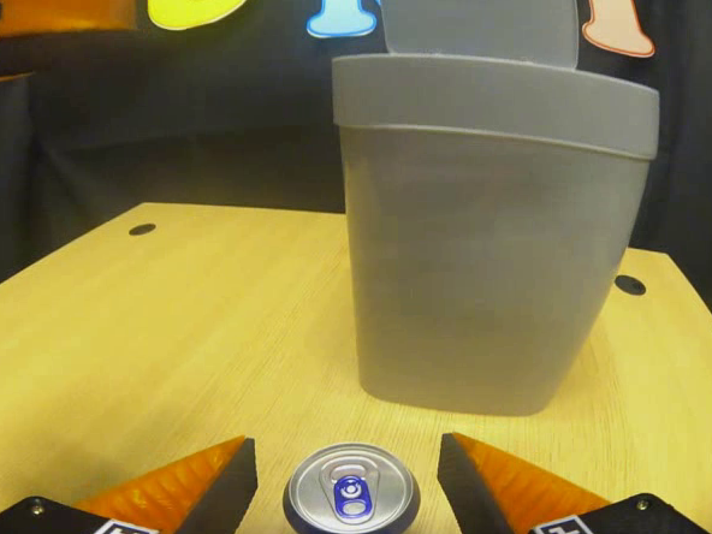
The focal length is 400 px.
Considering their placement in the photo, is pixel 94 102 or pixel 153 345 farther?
pixel 94 102

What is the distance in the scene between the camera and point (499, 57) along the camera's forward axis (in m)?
0.319

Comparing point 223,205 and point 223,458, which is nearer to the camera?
point 223,458

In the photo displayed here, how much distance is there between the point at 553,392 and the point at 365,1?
0.680 metres

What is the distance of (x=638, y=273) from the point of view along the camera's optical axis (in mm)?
511

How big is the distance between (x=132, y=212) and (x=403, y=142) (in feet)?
2.563

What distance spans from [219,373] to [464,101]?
32.9cm

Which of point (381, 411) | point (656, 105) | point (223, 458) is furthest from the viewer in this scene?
point (381, 411)

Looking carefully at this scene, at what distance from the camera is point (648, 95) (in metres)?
0.140

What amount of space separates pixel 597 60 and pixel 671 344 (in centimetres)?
53.7

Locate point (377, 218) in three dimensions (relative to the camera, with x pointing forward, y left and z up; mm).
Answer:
(231, -13, 34)

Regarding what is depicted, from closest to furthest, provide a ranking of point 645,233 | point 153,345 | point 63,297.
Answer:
point 153,345
point 63,297
point 645,233

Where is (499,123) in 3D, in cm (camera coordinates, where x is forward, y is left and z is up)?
(17.3, -7.2, 8.3)

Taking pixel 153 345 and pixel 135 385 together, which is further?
pixel 153 345

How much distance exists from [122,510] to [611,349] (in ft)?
1.522

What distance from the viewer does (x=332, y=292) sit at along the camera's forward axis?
47.0 cm

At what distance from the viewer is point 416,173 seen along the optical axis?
0.203 m

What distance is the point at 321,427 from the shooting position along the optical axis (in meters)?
0.290

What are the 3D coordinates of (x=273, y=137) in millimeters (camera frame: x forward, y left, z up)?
(667, 152, 273)

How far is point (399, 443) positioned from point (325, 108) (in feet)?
1.945

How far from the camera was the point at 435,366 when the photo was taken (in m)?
0.277

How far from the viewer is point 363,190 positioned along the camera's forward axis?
0.226m

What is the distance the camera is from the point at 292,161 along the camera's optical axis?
685 mm
